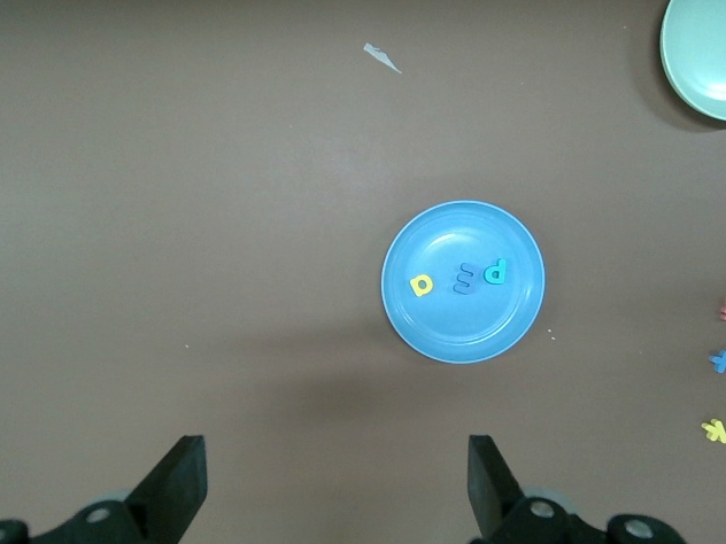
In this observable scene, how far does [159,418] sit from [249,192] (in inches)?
12.35

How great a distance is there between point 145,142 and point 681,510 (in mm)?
844

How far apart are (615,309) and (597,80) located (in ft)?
0.931

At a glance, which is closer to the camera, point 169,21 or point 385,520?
point 169,21

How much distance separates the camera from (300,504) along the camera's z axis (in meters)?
0.584

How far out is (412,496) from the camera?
58.4 cm

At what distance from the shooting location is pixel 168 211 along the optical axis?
1.792 feet

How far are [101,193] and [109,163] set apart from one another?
38mm

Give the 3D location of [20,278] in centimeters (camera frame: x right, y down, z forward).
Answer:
(-42.7, 0.8, 55.2)

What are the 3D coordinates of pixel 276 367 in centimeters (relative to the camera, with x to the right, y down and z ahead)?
(-11.0, 12.2, 56.6)

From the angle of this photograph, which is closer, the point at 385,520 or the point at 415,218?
the point at 415,218

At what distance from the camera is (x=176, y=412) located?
0.571 metres

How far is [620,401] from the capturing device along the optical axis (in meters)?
0.574

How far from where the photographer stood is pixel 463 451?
22.77 inches

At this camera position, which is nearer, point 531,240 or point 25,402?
point 531,240

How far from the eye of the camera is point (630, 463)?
0.582m

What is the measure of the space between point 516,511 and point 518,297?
0.468 meters

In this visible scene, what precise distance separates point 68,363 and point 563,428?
64.5cm

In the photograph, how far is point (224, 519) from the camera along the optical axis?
58.5cm

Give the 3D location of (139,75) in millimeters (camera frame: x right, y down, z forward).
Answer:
(-266, -235, 531)

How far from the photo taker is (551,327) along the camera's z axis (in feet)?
1.851
